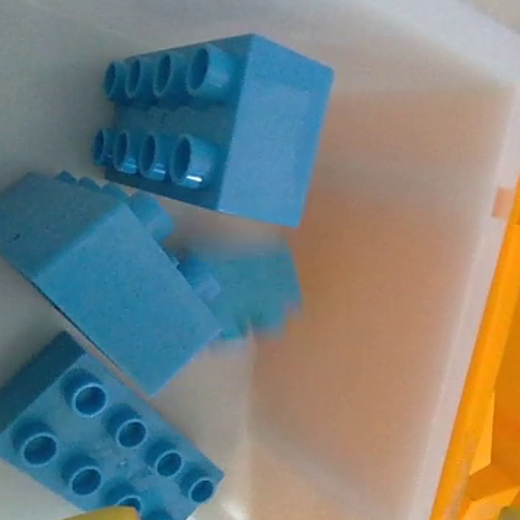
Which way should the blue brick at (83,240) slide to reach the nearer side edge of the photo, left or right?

Left.

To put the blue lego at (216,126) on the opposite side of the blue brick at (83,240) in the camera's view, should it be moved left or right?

Left.

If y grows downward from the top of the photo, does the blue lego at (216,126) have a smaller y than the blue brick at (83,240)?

Yes.

